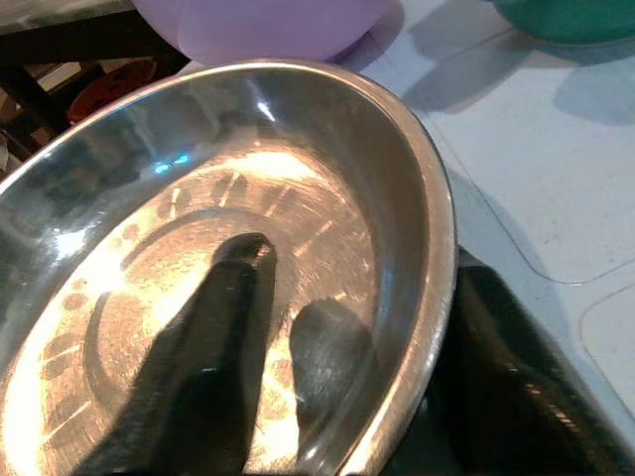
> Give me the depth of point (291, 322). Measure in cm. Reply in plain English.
Point (291, 322) sits about 11.4 centimetres away.
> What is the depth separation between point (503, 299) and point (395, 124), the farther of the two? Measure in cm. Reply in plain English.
3.3 centimetres, approximately.
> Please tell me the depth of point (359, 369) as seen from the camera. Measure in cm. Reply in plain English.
Close to 9.6 centimetres.
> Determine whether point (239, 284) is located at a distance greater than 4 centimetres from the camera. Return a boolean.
True
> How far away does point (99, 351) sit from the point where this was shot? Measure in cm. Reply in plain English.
It's 13.7 centimetres away.
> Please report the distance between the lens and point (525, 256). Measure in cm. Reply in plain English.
Somewhere near 10.4 centimetres.
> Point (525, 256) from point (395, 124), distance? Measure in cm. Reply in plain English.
About 4.8 centimetres apart.
